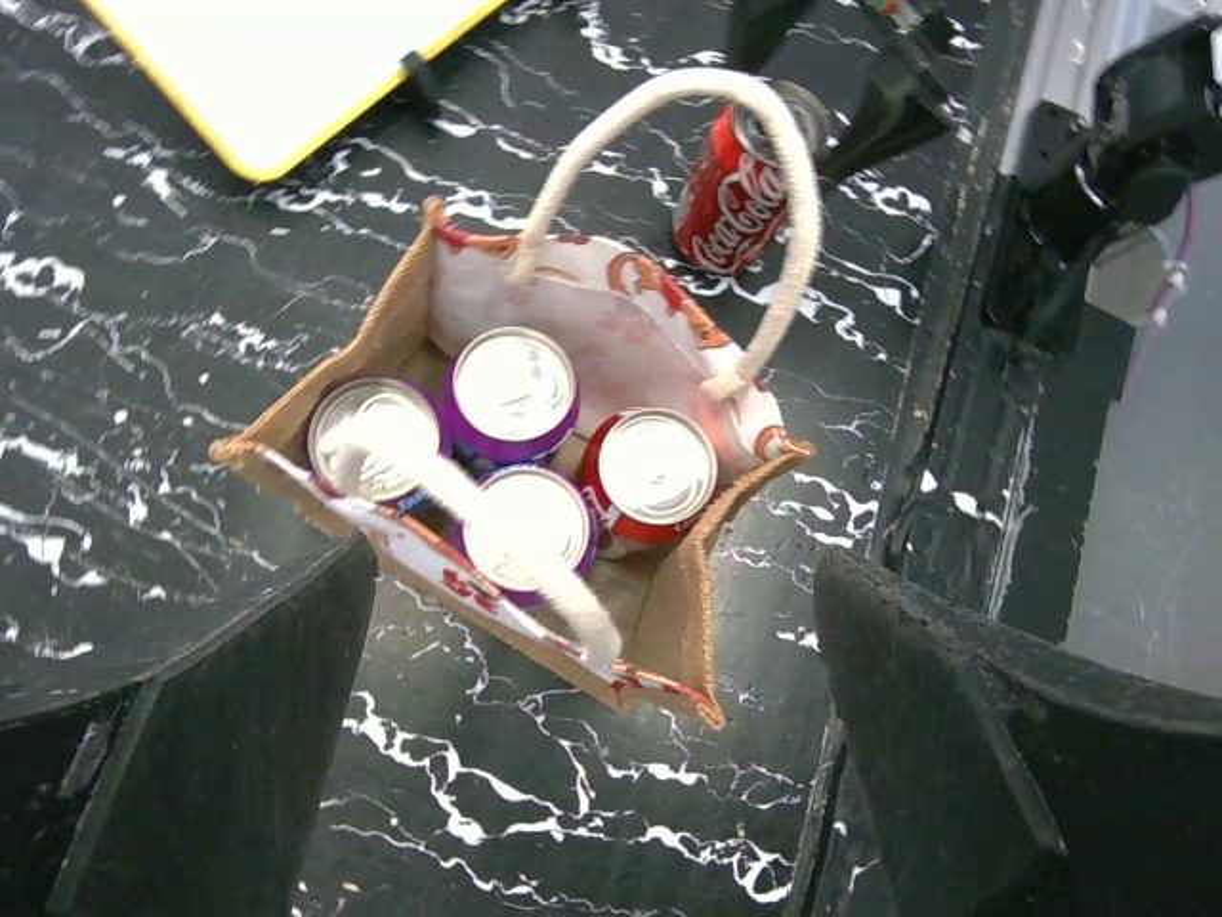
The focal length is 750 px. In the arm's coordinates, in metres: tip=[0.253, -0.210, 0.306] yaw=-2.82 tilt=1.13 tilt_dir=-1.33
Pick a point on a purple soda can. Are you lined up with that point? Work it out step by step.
Purple soda can: pixel (510, 386)
Spot straight below the gripper: (557, 582)
Gap right in the image ~ -0.009 m
Gap up in the image ~ 0.098 m
Image right, in the arm's axes = (cos(yaw), sin(yaw)) = (cos(-2.82), sin(-2.82)) = (-0.949, -0.316)
Image up, in the arm's axes = (-sin(yaw), cos(yaw)) = (0.316, -0.949)
Move = gap right * image right + gap up * image up = -0.009 * (-0.949, -0.316) + 0.098 * (0.316, -0.949) = (0.040, -0.090) m
Target = tip + move = (0.253, -0.210) + (0.040, -0.090) = (0.293, -0.300) m
Distance to move = sqrt(0.040**2 + (-0.090)**2) = 0.098 m
Lined up (within 0.02 m)? 0.098 >= 0.02, so no
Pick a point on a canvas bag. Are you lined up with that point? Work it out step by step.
Canvas bag: pixel (646, 635)
Spot straight below the gripper: (557, 582)
Gap right in the image ~ 0.074 m
Gap up in the image ~ -0.007 m
Image right, in the arm's axes = (cos(yaw), sin(yaw)) = (cos(-2.82), sin(-2.82)) = (-0.949, -0.316)
Image up, in the arm's axes = (-sin(yaw), cos(yaw)) = (0.316, -0.949)
Move = gap right * image right + gap up * image up = 0.074 * (-0.949, -0.316) + (-0.007) * (0.316, -0.949) = (-0.072, -0.017) m
Target = tip + move = (0.253, -0.210) + (-0.072, -0.017) = (0.181, -0.227) m
Distance to move = sqrt((-0.072)**2 + (-0.017)**2) = 0.074 m
Lined up (within 0.02 m)? 0.074 >= 0.02, so no
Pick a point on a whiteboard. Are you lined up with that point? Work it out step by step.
Whiteboard: pixel (270, 77)
Spot straight below the gripper: (557, 582)
Gap right in the image ~ -0.150 m
Gap up in the image ~ 0.299 m
Image right, in the arm's axes = (cos(yaw), sin(yaw)) = (cos(-2.82), sin(-2.82)) = (-0.949, -0.316)
Image up, in the arm's axes = (-sin(yaw), cos(yaw)) = (0.316, -0.949)
Move = gap right * image right + gap up * image up = -0.150 * (-0.949, -0.316) + 0.299 * (0.316, -0.949) = (0.237, -0.236) m
Target = tip + move = (0.253, -0.210) + (0.237, -0.236) = (0.490, -0.446) m
Distance to move = sqrt(0.237**2 + (-0.236)**2) = 0.334 m
Lined up (within 0.02 m)? 0.334 >= 0.02, so no
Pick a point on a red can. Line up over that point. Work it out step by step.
Red can: pixel (732, 205)
Spot straight below the gripper: (557, 582)
Gap right in the image ~ 0.111 m
Gap up in the image ~ 0.226 m
Image right, in the arm's axes = (cos(yaw), sin(yaw)) = (cos(-2.82), sin(-2.82)) = (-0.949, -0.316)
Image up, in the arm's axes = (-sin(yaw), cos(yaw)) = (0.316, -0.949)
Move = gap right * image right + gap up * image up = 0.111 * (-0.949, -0.316) + 0.226 * (0.316, -0.949) = (-0.034, -0.250) m
Target = tip + move = (0.253, -0.210) + (-0.034, -0.250) = (0.219, -0.460) m
Distance to move = sqrt((-0.034)**2 + (-0.250)**2) = 0.252 m
Lined up to begin with (within 0.02 m)? 0.252 >= 0.02, so no
